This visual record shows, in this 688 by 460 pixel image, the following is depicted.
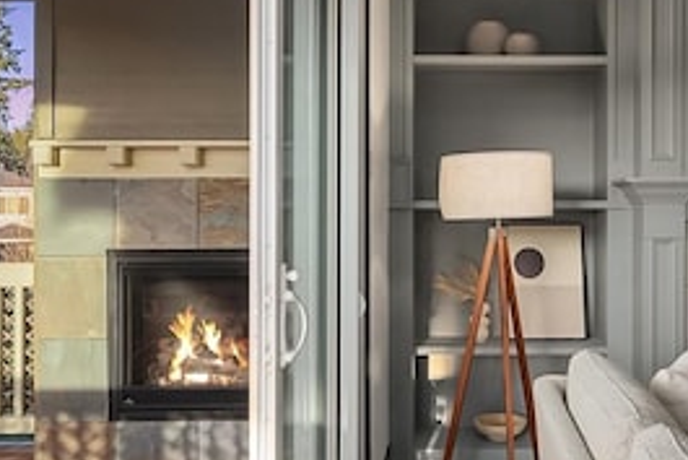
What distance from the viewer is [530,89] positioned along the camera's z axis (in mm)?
4515

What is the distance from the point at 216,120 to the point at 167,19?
50 cm

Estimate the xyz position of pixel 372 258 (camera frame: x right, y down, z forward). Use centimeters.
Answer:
(12, 11, 364)

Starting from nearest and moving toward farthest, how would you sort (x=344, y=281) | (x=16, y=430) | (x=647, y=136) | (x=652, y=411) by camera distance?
1. (x=652, y=411)
2. (x=344, y=281)
3. (x=647, y=136)
4. (x=16, y=430)

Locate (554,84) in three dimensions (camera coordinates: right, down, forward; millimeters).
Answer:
(1043, -718, 4499)

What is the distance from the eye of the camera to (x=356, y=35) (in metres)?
3.07

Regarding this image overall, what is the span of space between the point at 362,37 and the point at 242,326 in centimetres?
175

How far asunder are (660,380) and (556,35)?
8.26ft

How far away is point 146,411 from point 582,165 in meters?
2.35

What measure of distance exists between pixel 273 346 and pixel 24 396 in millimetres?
3377

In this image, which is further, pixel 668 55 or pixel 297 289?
pixel 668 55

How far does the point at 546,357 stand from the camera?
4.25 meters

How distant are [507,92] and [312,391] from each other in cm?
241

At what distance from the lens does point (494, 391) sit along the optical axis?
4.41 metres

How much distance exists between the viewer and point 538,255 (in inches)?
171

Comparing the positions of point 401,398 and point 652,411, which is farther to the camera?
point 401,398

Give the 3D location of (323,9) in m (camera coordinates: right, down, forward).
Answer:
(-0.05, -0.66, 2.83)

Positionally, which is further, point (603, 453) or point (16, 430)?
point (16, 430)

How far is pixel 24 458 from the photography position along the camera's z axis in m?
4.67

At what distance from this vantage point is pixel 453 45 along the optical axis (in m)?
4.59

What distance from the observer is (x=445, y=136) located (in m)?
4.57

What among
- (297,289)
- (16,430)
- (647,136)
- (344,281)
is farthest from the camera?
(16,430)

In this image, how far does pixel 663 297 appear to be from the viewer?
152 inches
